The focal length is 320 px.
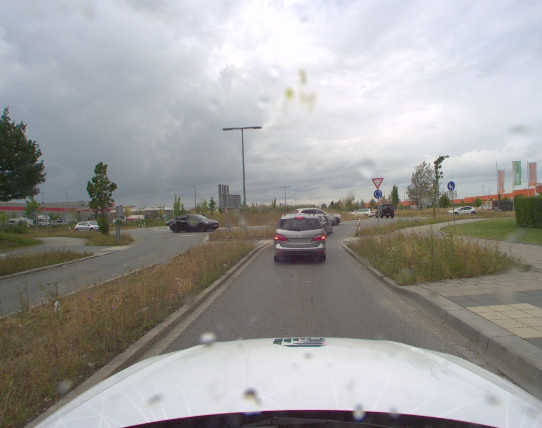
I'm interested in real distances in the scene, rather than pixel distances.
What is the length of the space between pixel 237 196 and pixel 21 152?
41.7 feet

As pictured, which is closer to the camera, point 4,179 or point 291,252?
point 291,252

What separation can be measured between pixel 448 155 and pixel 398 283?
2600 centimetres

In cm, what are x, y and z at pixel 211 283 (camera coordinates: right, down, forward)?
(-127, 152, 715)

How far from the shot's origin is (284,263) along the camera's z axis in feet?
33.4

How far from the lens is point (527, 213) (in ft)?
52.1

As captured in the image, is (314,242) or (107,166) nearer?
(314,242)

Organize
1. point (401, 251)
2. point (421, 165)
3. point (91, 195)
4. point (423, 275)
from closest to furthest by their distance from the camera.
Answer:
point (423, 275)
point (401, 251)
point (91, 195)
point (421, 165)

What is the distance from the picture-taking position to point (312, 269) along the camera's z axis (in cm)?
937

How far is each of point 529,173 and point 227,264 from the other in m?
67.8

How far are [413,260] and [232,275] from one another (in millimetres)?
4799

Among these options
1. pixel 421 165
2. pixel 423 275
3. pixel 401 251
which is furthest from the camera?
pixel 421 165

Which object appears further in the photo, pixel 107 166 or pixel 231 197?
pixel 107 166

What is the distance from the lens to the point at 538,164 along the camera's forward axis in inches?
2133

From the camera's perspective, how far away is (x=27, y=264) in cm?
1177

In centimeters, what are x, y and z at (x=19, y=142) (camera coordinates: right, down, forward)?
(-1496, -419, 2038)

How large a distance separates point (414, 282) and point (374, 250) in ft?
9.29

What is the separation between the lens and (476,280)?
5802mm

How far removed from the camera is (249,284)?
734 cm

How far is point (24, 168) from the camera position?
19686mm

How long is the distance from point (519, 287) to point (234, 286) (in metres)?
5.50

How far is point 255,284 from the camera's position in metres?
7.32

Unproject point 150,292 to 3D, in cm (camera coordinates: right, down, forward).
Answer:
(-202, 134, 561)
